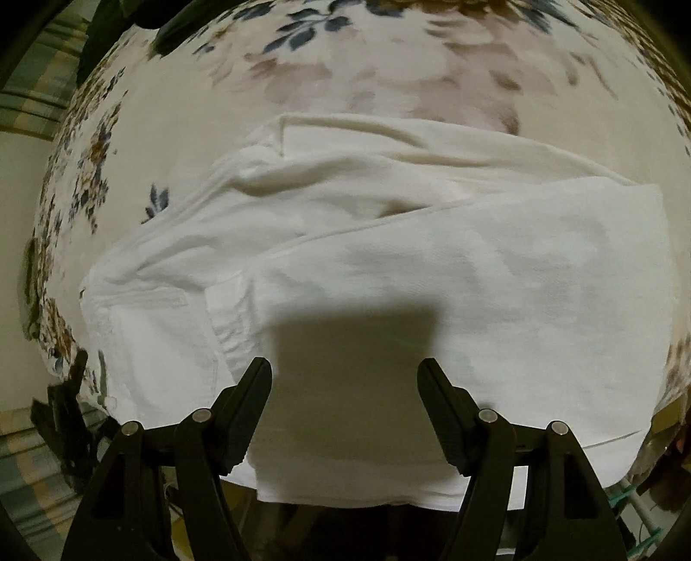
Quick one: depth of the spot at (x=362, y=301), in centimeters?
Its depth is about 15.1 cm.
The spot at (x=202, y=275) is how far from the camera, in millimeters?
198 mm from the camera.
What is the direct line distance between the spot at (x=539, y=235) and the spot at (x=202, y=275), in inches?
They're about 9.4 in apart.
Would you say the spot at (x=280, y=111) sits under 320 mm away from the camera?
yep
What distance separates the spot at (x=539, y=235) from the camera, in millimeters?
I'd estimate 114 mm.
